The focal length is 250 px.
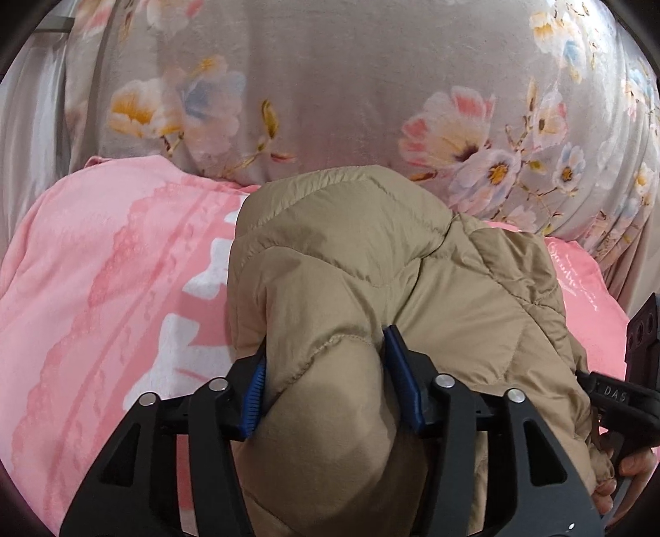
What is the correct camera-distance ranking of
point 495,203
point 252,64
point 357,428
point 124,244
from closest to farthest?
point 357,428, point 124,244, point 252,64, point 495,203

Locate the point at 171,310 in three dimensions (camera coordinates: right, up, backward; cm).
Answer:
(-16.4, -4.4, -22.4)

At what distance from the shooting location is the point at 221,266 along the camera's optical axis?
0.977ft

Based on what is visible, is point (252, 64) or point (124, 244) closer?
point (124, 244)

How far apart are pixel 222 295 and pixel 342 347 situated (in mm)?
210

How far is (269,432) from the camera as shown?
0.07 metres

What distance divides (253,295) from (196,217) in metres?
0.28

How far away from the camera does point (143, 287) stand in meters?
0.24

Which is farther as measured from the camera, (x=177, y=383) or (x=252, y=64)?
(x=252, y=64)

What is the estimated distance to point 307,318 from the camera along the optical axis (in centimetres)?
9.7

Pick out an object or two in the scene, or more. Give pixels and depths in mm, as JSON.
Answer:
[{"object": "floral sheet", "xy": [350, 83], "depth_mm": 311}, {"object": "tan jacket", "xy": [371, 289], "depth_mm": 121}]

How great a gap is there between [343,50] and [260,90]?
14.4cm

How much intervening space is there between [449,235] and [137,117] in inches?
20.89

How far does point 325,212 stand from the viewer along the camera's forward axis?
140mm

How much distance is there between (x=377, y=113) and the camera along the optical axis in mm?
344

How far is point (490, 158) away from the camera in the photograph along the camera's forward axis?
0.40 m

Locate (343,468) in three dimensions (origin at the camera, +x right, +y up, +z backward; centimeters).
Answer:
(0.4, -6.2, -6.1)

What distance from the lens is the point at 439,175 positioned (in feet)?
1.41
